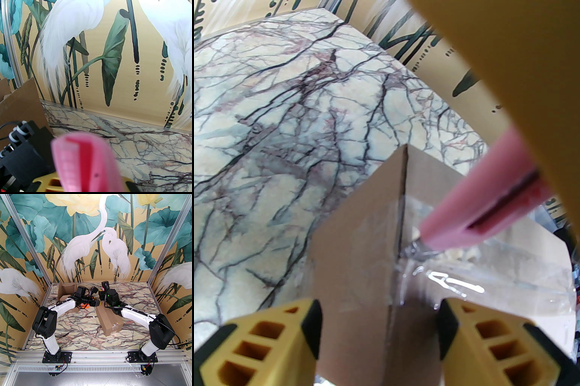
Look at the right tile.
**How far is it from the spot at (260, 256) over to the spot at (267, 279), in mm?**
Around 23 mm.

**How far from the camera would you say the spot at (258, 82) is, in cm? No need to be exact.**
Around 29 cm.

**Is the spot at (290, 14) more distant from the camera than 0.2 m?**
Yes.

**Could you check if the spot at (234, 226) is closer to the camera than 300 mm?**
Yes.

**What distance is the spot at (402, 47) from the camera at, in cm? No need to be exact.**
Around 58 cm.

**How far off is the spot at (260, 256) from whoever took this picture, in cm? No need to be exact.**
Around 21 cm.

